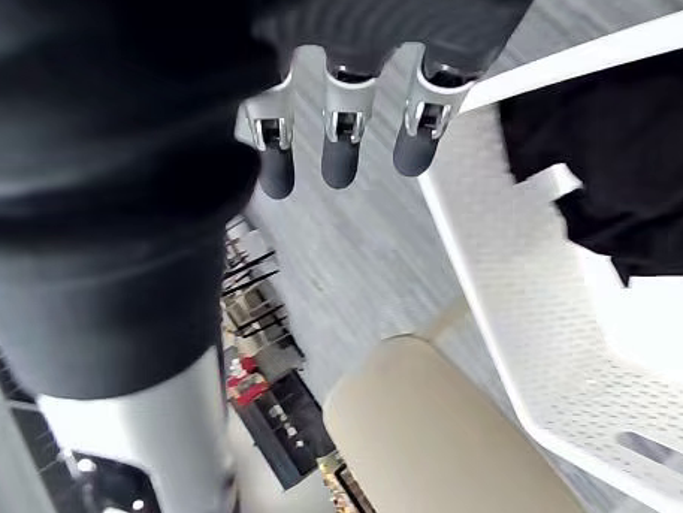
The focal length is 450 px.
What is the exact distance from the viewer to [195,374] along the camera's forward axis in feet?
0.254

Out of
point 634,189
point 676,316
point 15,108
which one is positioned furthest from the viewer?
point 676,316

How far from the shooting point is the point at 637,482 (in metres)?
0.400

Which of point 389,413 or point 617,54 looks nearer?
point 617,54

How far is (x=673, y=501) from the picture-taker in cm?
37.4

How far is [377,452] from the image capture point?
0.575 m

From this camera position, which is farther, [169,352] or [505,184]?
[505,184]

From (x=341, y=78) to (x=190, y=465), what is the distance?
118 millimetres

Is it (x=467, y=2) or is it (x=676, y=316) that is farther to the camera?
(x=676, y=316)

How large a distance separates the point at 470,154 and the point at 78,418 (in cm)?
38.4

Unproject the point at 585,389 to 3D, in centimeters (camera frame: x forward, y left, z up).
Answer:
(49.3, -25.8, -14.1)

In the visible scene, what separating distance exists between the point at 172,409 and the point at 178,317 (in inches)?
0.78

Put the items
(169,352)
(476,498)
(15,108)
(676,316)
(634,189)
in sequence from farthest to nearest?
(476,498) → (676,316) → (634,189) → (169,352) → (15,108)

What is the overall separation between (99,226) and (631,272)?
44.9 cm

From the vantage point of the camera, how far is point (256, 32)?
0.161 feet

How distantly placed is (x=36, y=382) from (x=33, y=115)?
4.7 cm

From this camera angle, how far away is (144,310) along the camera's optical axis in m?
0.063

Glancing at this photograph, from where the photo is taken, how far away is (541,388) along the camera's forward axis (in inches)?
19.28

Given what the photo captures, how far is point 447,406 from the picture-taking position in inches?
22.77

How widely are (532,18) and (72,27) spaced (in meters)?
0.885

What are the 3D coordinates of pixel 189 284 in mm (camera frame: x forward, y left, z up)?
(65, 22, -4)

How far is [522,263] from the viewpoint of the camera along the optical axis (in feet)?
1.476

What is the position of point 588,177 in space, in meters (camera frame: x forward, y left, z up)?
(0.372, -0.199, 0.064)
